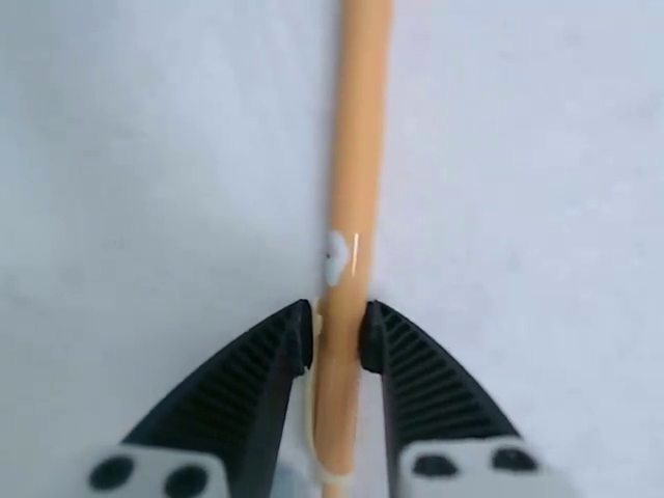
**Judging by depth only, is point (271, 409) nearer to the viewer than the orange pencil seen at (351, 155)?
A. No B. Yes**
B

